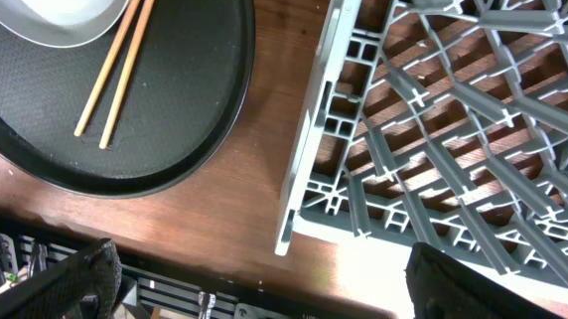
Input: what sideways move puts the gripper in line with the round black tray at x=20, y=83?
Output: left 10.5 inches
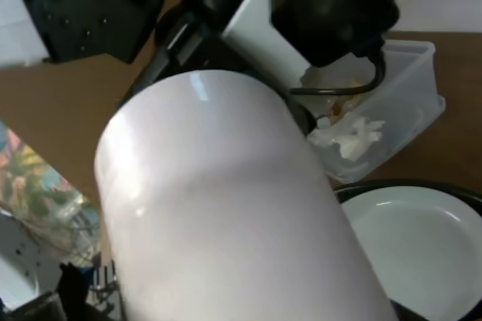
Input: what sideways move puts the gripper in line with the plate at x=422, y=233?
Output: right 9.0 inches
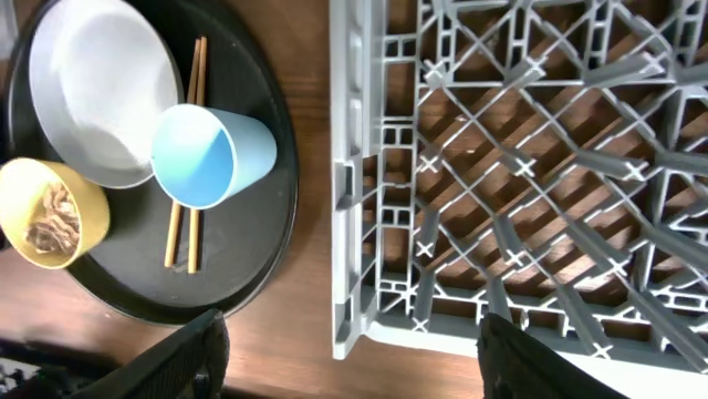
Input: what sideways move puts the gripper in line with the round black tray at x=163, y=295?
Output: left 8.8 inches
